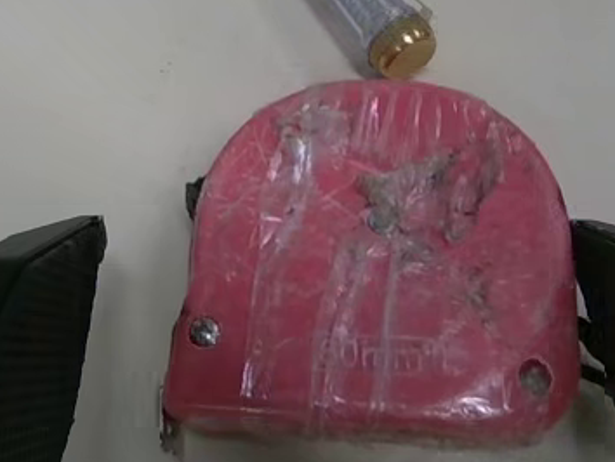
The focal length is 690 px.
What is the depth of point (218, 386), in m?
0.087
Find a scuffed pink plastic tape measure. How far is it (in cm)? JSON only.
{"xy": [376, 264], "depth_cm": 9.3}
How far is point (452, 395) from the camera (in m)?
0.083
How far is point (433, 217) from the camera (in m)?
0.095
